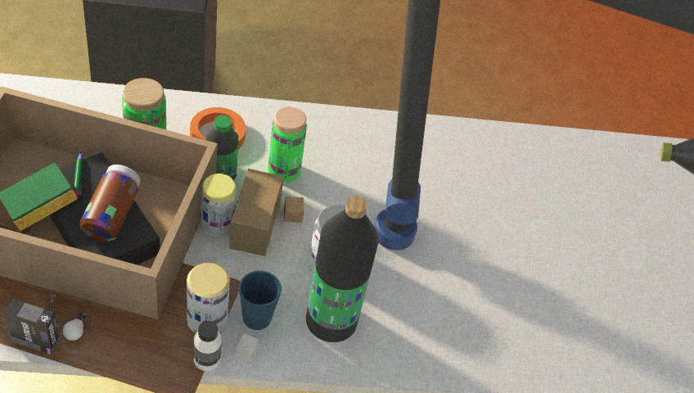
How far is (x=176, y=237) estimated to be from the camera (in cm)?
153.2

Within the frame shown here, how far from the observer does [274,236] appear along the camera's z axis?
5.563ft

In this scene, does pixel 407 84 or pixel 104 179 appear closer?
pixel 407 84

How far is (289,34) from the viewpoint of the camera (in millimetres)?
3454

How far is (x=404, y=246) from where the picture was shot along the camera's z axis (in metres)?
1.71

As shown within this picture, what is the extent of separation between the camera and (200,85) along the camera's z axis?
2.80 metres

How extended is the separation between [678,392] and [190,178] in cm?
92.7

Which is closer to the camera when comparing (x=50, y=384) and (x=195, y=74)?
(x=50, y=384)

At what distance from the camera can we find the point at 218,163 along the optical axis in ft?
5.60

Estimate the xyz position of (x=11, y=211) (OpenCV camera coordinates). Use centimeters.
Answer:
(-55.1, 2.5, 155.4)

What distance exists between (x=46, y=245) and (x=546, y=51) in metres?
2.52

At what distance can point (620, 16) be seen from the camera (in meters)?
3.78

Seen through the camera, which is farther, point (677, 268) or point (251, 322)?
point (677, 268)

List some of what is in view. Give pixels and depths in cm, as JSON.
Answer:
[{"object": "cube", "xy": [247, 347], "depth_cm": 151.3}, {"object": "can", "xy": [208, 295], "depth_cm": 145.5}]

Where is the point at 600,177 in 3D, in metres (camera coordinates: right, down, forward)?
(0.507, -0.038, 1.895)

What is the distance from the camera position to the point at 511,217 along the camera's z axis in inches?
70.74

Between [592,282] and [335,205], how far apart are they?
1.631ft

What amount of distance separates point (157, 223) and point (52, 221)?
0.18m
